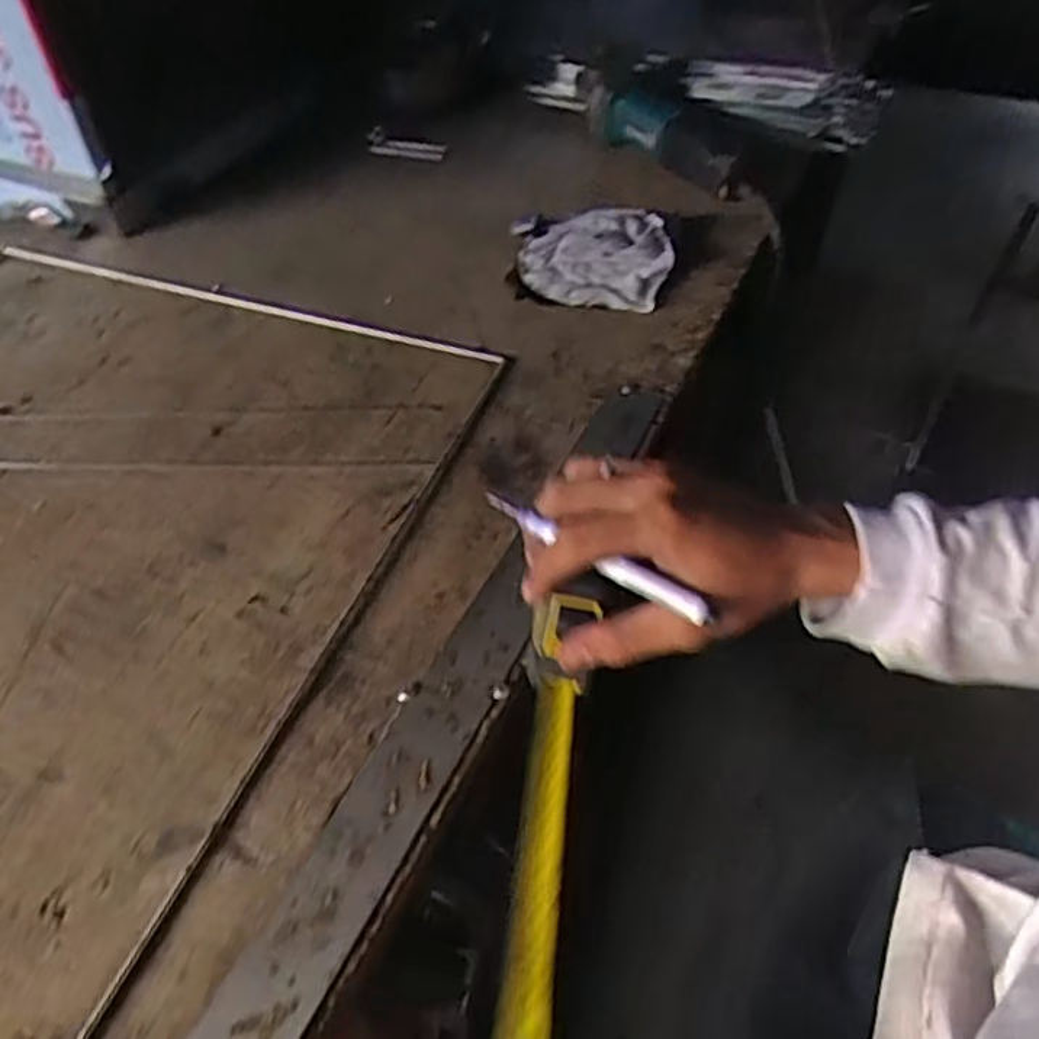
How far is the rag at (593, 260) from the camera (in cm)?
84.4
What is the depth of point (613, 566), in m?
0.40
